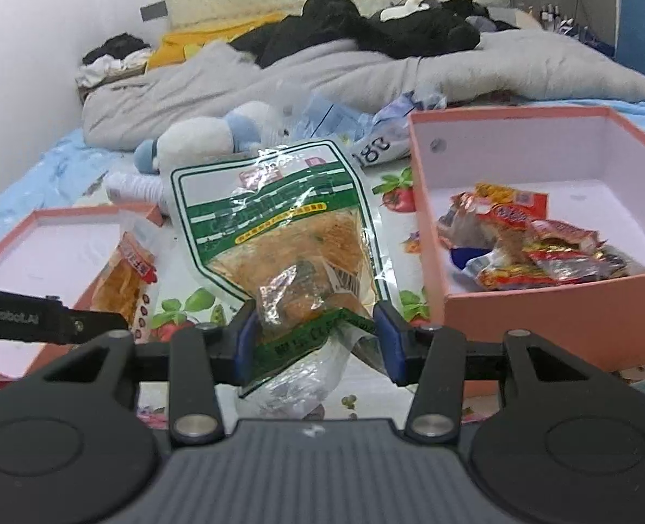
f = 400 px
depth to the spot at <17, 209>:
0.72 meters
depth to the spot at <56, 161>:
0.92 meters
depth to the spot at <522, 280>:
0.34 meters
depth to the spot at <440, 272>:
0.26 meters
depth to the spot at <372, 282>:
0.16 meters
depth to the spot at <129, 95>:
1.05 meters
